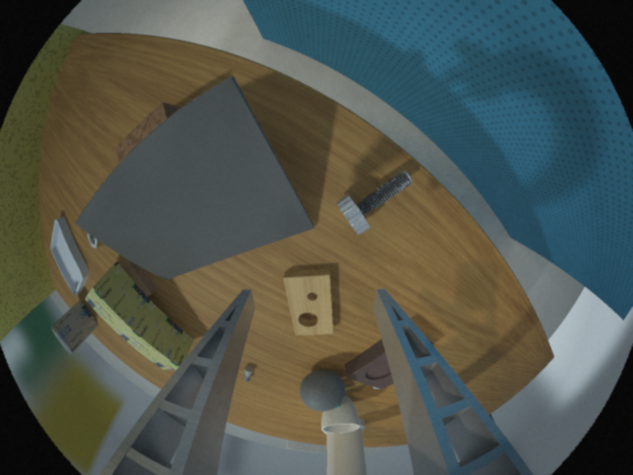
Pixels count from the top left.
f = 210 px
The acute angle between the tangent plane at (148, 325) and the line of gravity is 0°.
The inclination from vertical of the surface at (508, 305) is 90°.
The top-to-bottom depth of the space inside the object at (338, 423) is 51 millimeters.
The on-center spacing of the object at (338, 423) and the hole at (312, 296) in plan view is 237 millimeters.
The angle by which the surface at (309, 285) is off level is 0°.
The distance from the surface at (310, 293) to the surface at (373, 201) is 97 millimeters.
